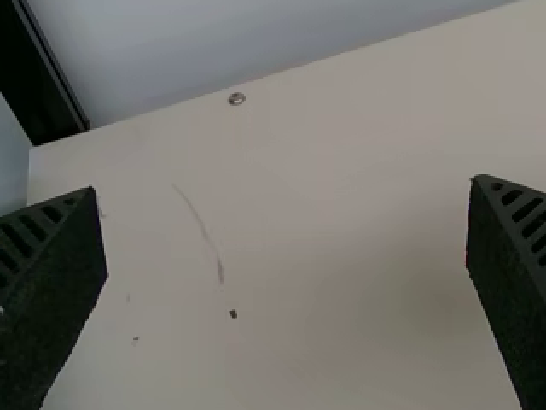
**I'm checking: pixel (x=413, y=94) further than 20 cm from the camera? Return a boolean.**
True

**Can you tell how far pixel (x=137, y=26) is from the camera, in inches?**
21.1

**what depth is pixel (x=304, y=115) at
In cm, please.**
49.7

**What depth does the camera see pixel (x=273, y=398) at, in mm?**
353

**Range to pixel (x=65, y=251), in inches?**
4.6

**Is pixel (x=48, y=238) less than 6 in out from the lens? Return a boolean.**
True

